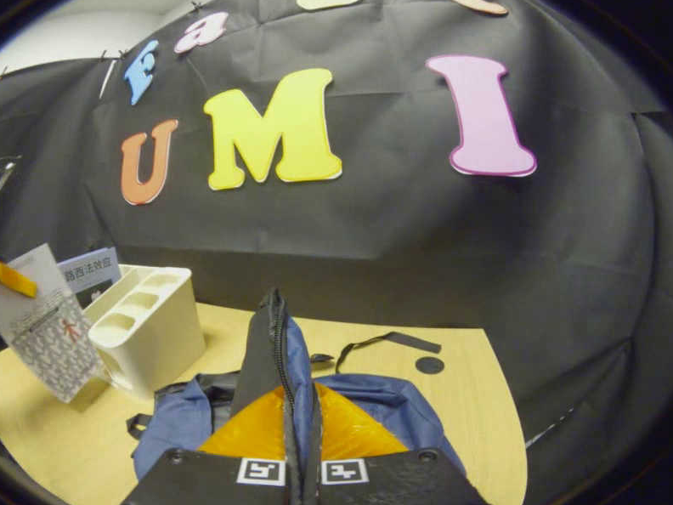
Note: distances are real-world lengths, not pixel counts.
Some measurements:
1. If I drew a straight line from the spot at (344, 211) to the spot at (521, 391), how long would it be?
0.648 meters
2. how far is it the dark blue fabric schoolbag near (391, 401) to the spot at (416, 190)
0.396 meters
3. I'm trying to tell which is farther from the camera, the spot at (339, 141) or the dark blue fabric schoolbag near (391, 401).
the spot at (339, 141)
